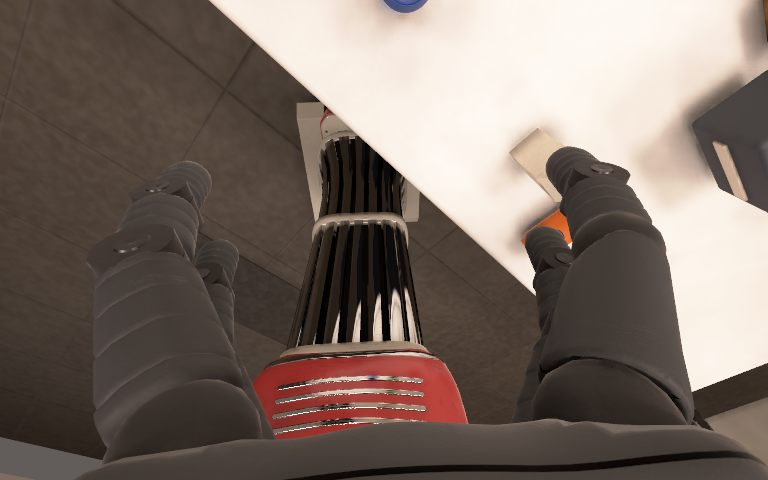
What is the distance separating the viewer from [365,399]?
1.379 ft

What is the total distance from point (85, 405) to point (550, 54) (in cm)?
370.5

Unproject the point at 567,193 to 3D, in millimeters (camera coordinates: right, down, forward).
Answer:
(62, -16, 106)

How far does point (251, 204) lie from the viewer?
1534 millimetres

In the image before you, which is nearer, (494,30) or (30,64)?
(494,30)

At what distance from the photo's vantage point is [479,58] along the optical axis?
47.9cm

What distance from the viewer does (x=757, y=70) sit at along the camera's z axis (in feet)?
1.654

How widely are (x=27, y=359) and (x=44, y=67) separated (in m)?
2.120

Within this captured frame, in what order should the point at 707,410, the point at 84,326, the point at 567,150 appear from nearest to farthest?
1. the point at 567,150
2. the point at 84,326
3. the point at 707,410

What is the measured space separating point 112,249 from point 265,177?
1.497 m

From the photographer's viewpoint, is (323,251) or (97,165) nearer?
(323,251)

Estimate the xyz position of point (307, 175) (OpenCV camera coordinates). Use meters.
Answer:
(-0.322, -0.271, 1.320)

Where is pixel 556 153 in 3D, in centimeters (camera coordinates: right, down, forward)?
(6.7, -3.3, 12.1)

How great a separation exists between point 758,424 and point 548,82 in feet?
14.212

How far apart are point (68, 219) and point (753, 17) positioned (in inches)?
93.17

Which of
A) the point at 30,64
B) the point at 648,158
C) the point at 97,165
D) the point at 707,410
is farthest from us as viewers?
the point at 707,410

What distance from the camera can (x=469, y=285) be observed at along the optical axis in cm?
190.9

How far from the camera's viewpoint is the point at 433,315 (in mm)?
2054

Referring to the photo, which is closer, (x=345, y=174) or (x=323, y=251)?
(x=323, y=251)

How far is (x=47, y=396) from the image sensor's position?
7.942 ft

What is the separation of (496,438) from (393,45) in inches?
20.86

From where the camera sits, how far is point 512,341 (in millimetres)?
2247

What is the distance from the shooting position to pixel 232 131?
1330mm
